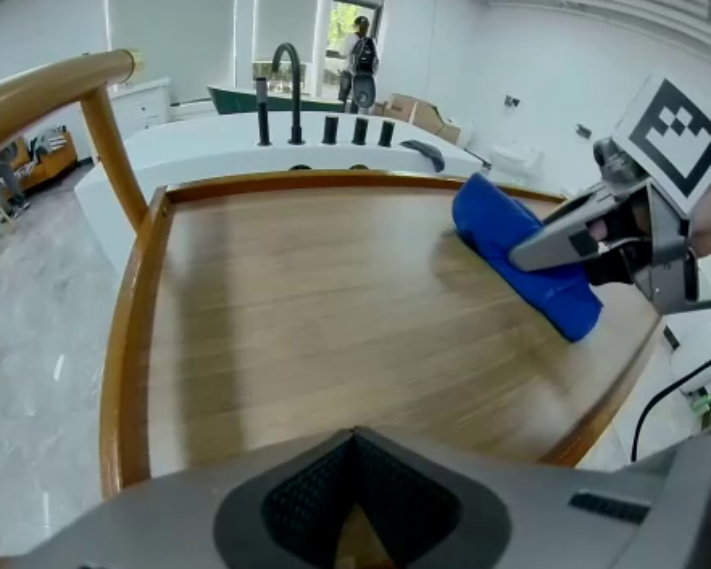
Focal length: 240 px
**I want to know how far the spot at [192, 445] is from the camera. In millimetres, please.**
86

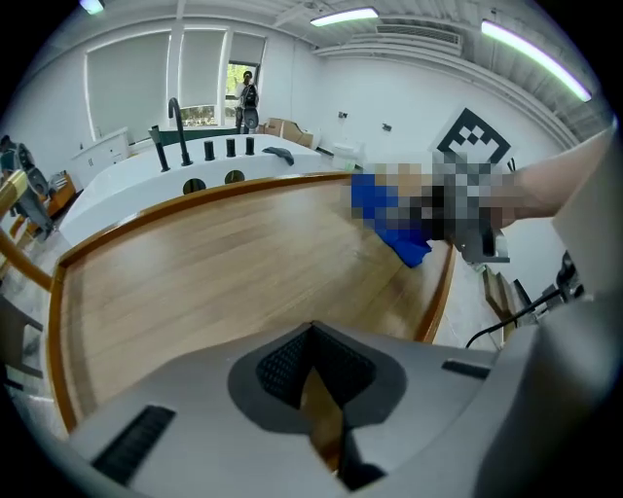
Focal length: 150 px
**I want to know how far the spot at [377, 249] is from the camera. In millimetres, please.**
195

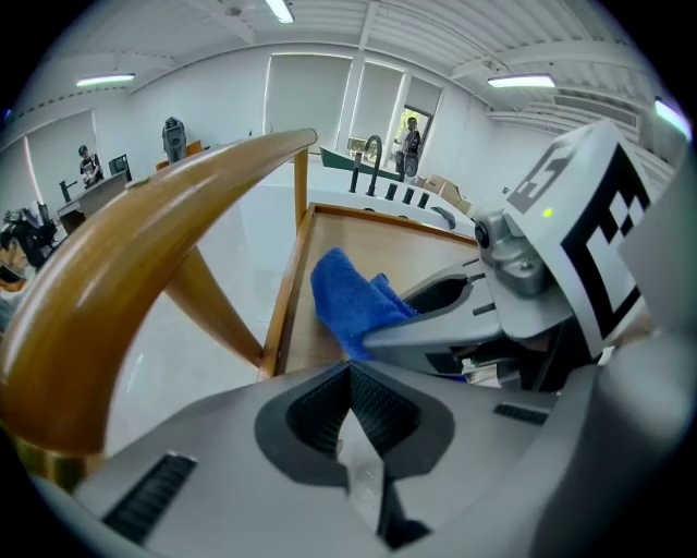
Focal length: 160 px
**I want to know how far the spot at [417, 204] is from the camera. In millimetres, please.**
887

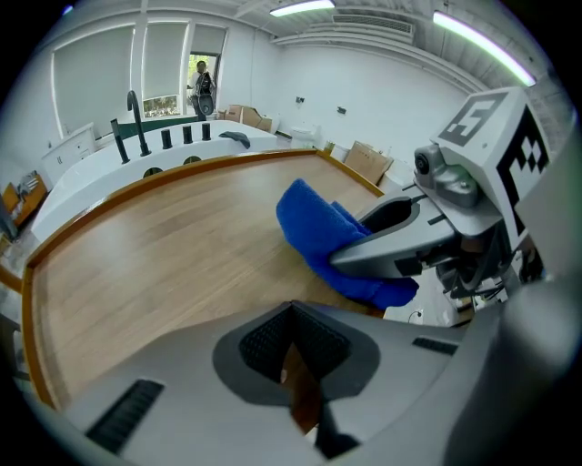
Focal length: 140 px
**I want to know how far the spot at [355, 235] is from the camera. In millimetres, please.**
115

